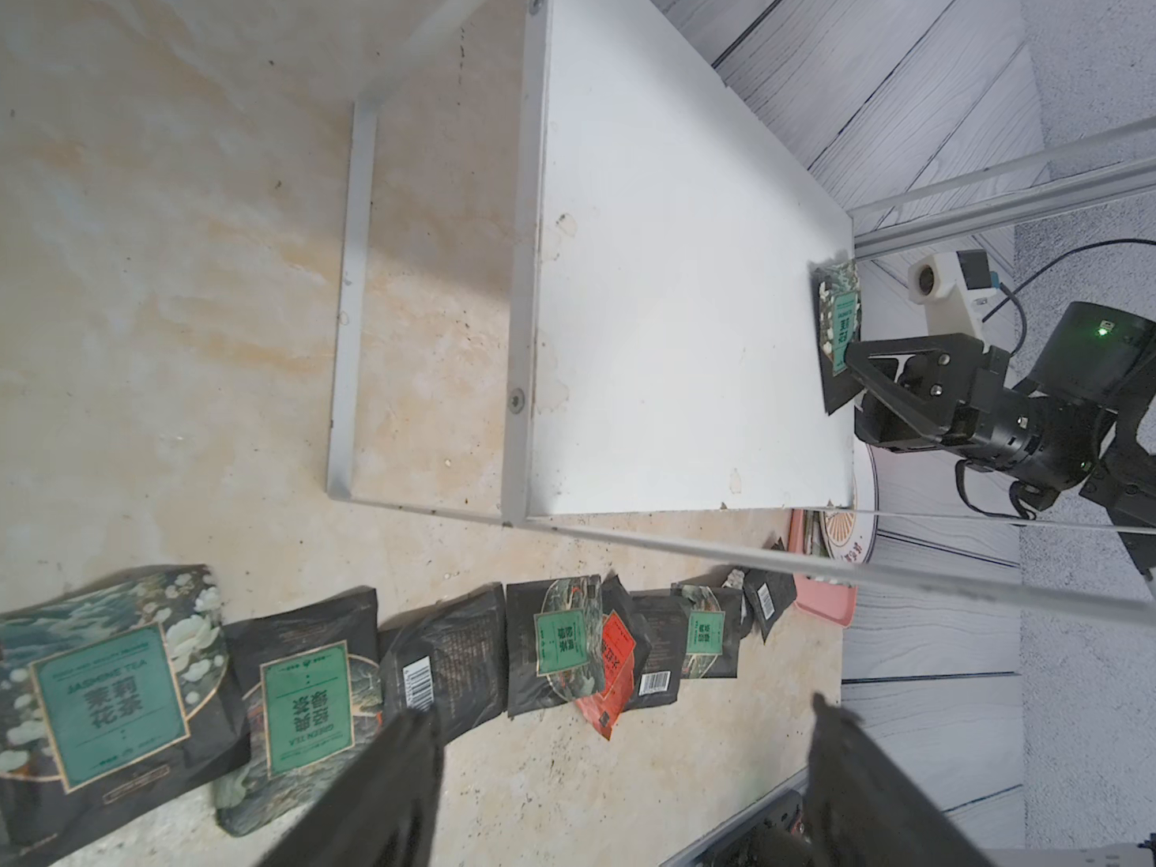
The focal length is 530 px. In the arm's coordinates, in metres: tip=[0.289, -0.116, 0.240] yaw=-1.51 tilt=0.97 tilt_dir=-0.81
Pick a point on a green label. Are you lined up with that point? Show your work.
Green label: at (110, 700)
Going straight down, the gripper lands at: (245, 569)
Gap right in the image ≈ -0.045 m
Gap up in the image ≈ -0.041 m
Image right, in the arm's axes = (cos(yaw), sin(yaw)) = (cos(-1.51), sin(-1.51)) = (0.061, -0.998)
Image up, in the arm's axes = (-sin(yaw), cos(yaw)) = (0.998, 0.061)
Move = gap right × image right + gap up × image up = -0.045 × (0.061, -0.998) + (-0.041) × (0.998, 0.061) = (-0.044, 0.042) m
Goal = tip + move = (0.289, -0.116) + (-0.044, 0.042) = (0.245, -0.074) m
Distance to move = √((-0.044)² + 0.042²) = 0.061 m
Lined up (within 0.02 m)? 0.061 ≥ 0.02, so no
